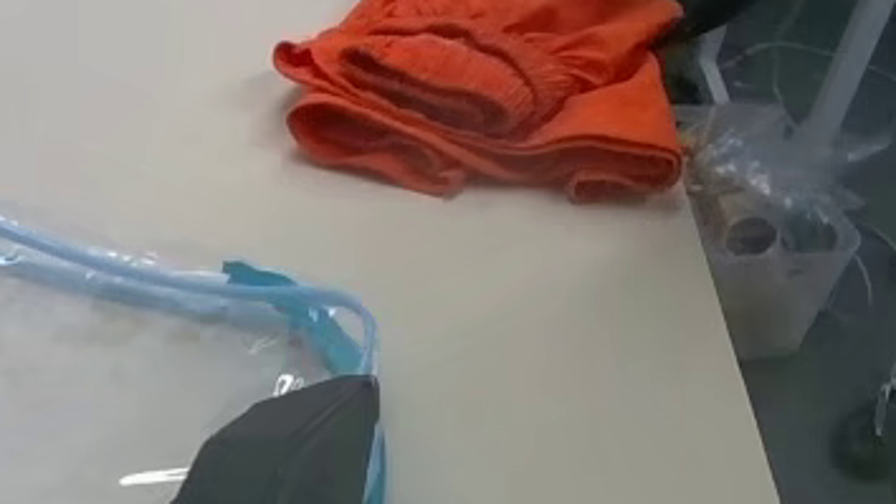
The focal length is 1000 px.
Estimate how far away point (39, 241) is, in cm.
35.3
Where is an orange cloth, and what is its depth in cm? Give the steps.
Position in the image: (482, 67)
Edge pixels: (276, 66), (658, 80)
Size in the image = √((658 − 276)² + (80 − 66)²) = 382 px
Physical size ≈ 18.1 cm
Distance from the camera = focal length × physical size ÷ size in the image = 1000 × 18.1 ÷ 382 = 47.4 cm
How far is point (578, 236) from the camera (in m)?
0.423
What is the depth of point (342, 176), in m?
0.426
